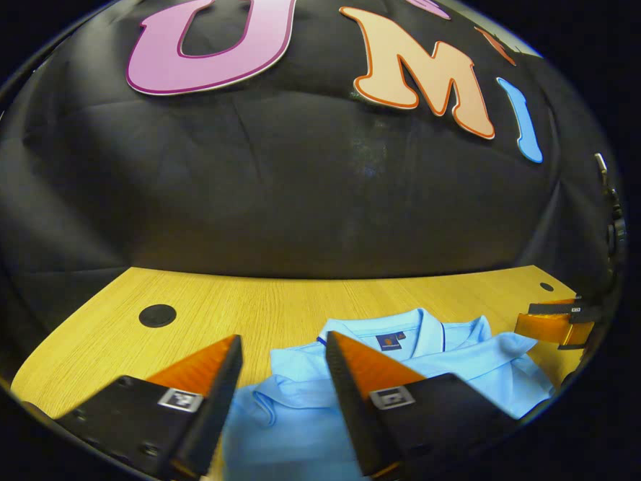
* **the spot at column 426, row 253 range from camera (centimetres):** 40.0
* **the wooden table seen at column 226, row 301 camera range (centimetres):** 30.2
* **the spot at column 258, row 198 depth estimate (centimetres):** 31.2
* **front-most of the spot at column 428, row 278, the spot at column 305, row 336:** spot at column 305, row 336
